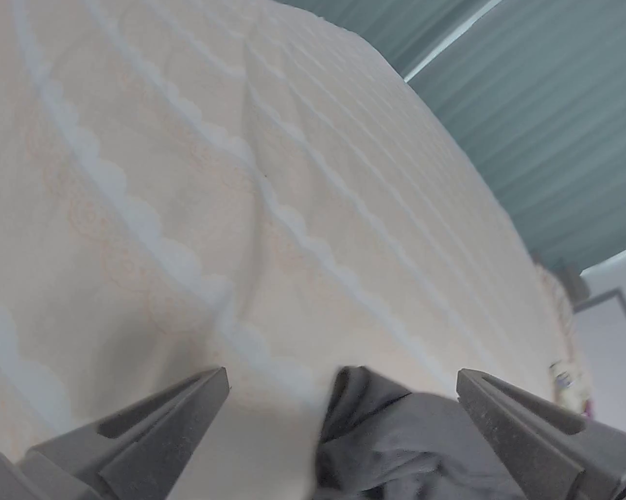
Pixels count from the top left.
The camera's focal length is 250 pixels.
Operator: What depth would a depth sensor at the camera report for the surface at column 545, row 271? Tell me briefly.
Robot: Measured from the camera, the surface at column 545, row 271 is 109.8 cm away.
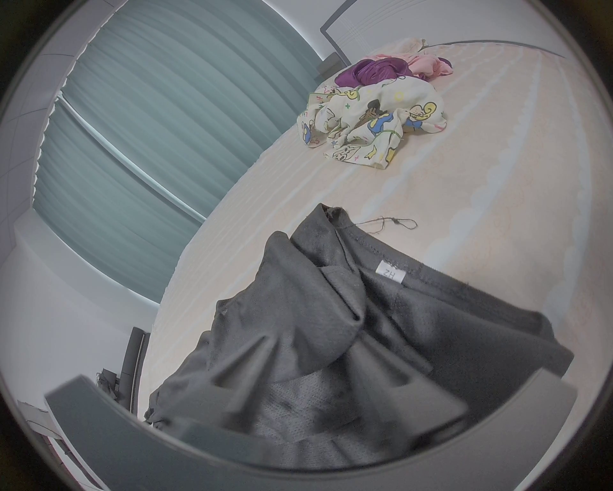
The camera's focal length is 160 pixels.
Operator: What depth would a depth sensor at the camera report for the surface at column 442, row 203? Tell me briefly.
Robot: Measured from the camera, the surface at column 442, row 203 is 10.0 cm away.
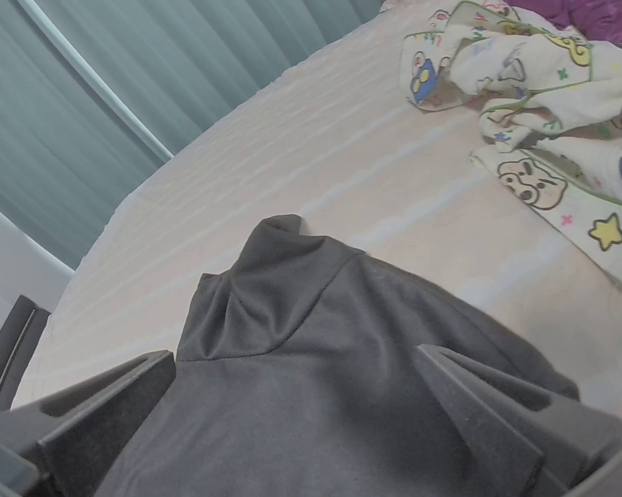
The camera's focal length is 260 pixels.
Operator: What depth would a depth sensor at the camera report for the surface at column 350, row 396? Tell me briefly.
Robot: Measured from the camera, the surface at column 350, row 396 is 13.3 cm away.
